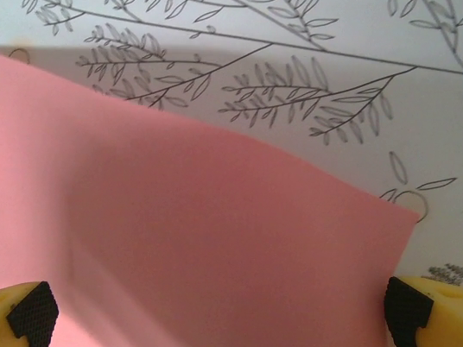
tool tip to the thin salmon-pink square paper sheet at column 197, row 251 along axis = 14 mm
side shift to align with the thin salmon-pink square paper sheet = 7 mm left
